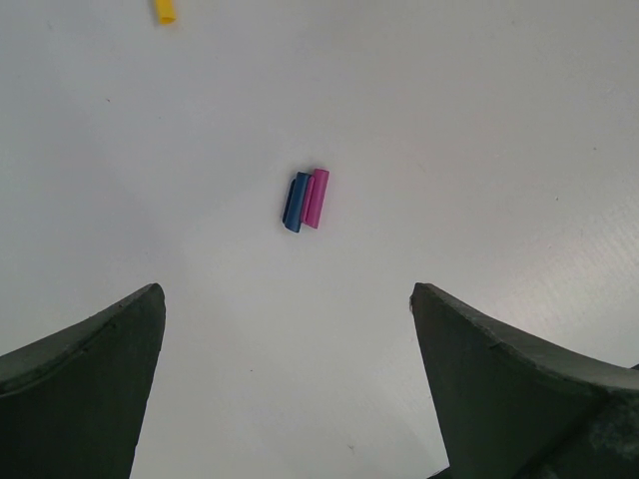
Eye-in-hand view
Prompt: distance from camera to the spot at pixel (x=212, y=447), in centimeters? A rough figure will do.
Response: Roughly 34 cm from the viewpoint.

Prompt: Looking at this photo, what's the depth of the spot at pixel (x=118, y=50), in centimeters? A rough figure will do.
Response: Roughly 31 cm from the viewpoint.

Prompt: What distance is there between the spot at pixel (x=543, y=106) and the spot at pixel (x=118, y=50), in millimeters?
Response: Estimated: 301 mm.

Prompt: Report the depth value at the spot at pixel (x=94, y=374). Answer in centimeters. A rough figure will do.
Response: Somewhere near 9 cm.

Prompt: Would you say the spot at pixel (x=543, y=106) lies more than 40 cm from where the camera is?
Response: no

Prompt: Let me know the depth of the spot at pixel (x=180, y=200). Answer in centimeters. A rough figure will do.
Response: Somewhere near 32 cm.

